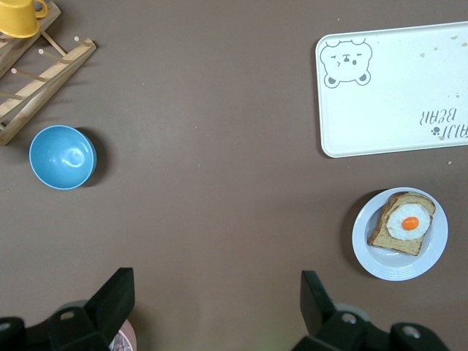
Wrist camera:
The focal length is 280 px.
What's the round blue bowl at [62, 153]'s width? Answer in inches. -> 5.4
